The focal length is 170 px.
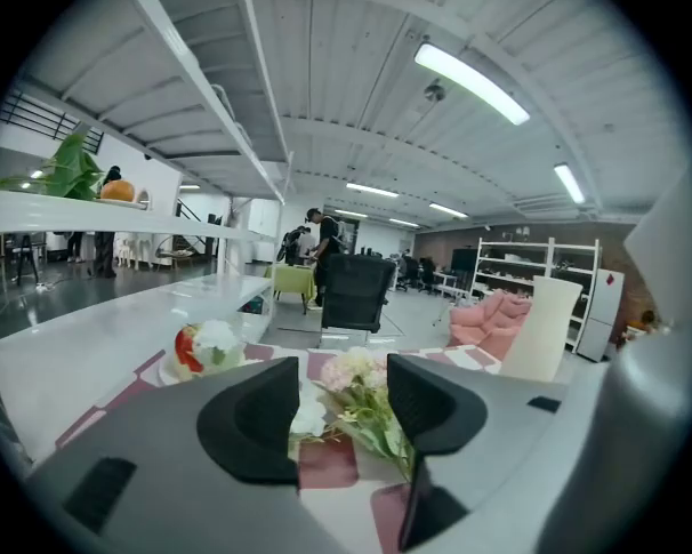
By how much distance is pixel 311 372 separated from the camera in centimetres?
29.2

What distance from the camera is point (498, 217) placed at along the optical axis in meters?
3.80

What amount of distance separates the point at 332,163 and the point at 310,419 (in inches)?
164.03

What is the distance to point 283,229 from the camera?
195.42 inches

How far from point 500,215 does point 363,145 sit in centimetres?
431.8

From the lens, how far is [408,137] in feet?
7.04

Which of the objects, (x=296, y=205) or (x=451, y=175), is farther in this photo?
(x=296, y=205)

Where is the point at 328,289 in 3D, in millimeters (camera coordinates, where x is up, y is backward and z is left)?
(-94, -1279, 133)

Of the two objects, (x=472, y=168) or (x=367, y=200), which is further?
(x=367, y=200)

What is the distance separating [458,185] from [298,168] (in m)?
3.77

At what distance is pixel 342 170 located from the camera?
3676 mm

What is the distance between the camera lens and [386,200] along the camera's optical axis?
16.205 ft

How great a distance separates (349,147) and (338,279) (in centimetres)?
276.0

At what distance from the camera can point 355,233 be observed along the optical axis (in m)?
5.34

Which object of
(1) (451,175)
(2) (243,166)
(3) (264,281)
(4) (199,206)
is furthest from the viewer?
(4) (199,206)

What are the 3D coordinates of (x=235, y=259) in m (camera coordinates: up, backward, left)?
(0.188, -1.720, 1.225)

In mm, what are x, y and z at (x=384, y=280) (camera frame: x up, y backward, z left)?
(-25, -1260, -283)

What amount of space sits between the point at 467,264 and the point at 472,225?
3.956ft

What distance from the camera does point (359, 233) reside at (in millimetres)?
5331

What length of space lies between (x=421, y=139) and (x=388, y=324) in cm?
293.8

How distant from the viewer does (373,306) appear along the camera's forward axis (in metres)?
1.34

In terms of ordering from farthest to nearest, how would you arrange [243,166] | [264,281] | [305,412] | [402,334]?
[402,334]
[264,281]
[243,166]
[305,412]

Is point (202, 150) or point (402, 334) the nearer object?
point (202, 150)
